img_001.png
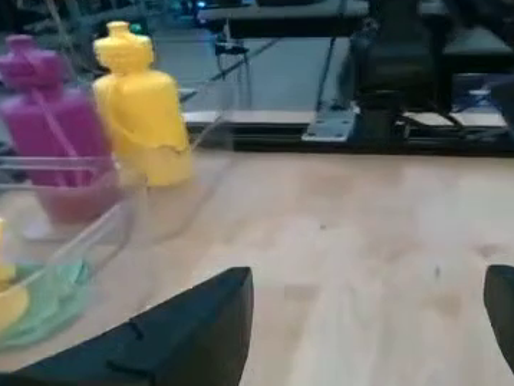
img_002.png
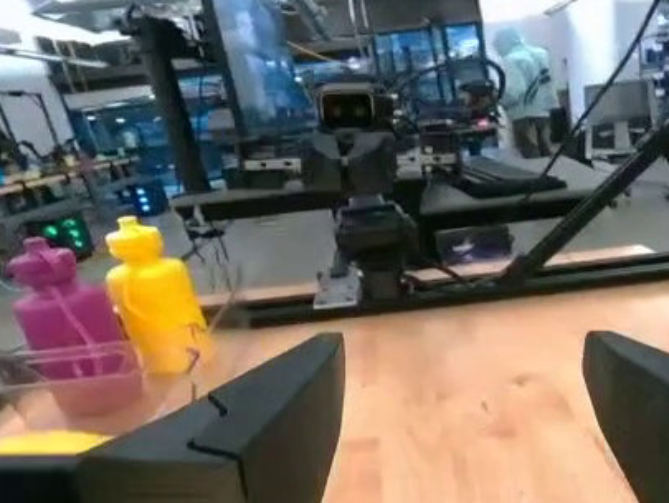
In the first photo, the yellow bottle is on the left.
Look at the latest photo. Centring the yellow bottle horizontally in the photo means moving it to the right.
